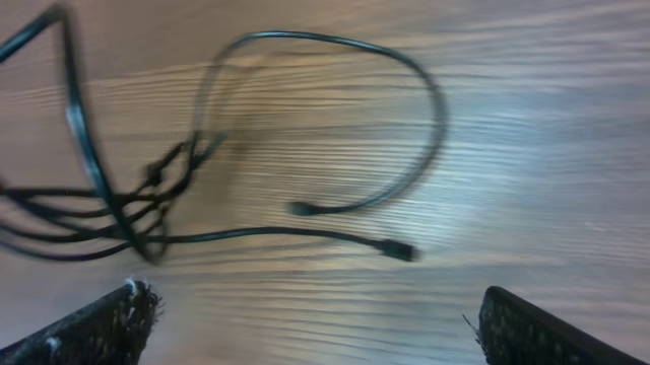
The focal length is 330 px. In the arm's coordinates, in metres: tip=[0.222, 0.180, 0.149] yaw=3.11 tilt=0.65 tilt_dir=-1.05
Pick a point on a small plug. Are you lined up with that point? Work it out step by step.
Small plug: at (393, 248)
Going straight down, the gripper lands at: (403, 250)
Error right in the picture ≈ -0.007 m
Error up in the picture ≈ 0.001 m
Picture right, in the arm's axes = (cos(yaw), sin(yaw)) = (cos(3.11), sin(3.11)) = (-1.000, 0.032)
Picture up, in the arm's axes = (-sin(yaw), cos(yaw)) = (-0.032, -1.000)
Move = error right × picture right + error up × picture up = -0.007 × (-1.000, 0.032) + 0.001 × (-0.032, -1.000) = (0.007, -0.001) m
Target = tip + move = (0.222, 0.180) + (0.007, -0.001) = (0.229, 0.179) m
Length of the move = √(0.007² + (-0.001)²) = 0.007 m
Lined up (within 0.02 m)? 0.007 < 0.02, so yes
